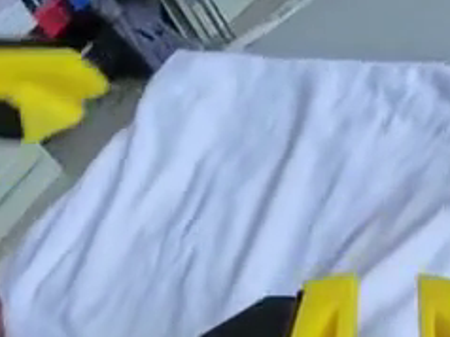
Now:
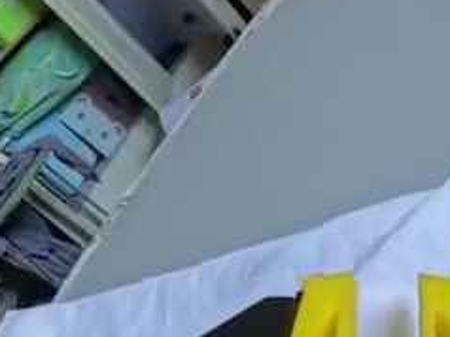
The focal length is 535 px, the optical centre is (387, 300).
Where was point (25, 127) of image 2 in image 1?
out of view
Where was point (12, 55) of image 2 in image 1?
out of view
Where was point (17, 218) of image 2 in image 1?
out of view
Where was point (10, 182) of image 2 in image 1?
out of view
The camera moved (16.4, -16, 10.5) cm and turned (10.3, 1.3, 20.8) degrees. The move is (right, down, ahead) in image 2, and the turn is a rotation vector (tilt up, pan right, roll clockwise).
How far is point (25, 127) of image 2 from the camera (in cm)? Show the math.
In image 1: out of view, so can't triangulate
Estimated depth: about 271.6 cm
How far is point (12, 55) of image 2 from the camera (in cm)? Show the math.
In image 1: out of view, so can't triangulate
Estimated depth: about 259.8 cm
